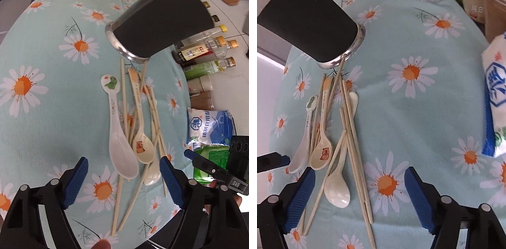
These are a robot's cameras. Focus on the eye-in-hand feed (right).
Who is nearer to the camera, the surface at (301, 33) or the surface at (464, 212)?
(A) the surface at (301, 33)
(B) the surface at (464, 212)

B

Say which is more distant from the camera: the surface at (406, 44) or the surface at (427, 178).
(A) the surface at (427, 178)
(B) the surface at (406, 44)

B

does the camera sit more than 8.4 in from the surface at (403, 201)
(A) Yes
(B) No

B

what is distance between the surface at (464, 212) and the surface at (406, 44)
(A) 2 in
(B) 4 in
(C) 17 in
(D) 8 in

D

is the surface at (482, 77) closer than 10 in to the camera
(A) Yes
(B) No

A

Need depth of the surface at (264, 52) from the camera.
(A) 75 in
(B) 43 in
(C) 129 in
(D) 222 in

B

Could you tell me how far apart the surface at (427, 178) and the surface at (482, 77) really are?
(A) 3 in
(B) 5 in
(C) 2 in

B

